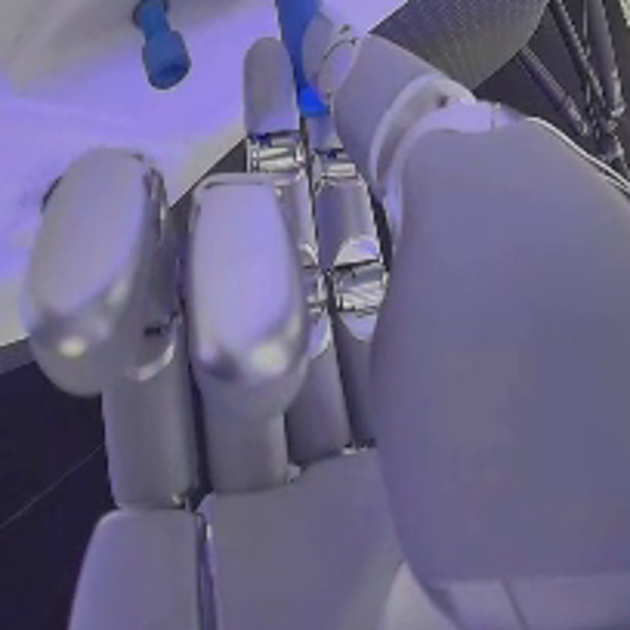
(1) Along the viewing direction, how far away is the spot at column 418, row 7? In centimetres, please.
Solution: Around 22.2 centimetres.
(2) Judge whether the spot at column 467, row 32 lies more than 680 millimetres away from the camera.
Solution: No.
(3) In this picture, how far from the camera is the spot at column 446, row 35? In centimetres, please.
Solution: Depth: 29.0 centimetres.
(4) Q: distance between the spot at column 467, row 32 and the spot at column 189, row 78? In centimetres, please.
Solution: Straight line: 26.7 centimetres.
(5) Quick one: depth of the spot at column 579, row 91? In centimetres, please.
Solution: 54.6 centimetres.
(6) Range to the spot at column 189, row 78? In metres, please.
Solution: I'd say 0.157 metres.
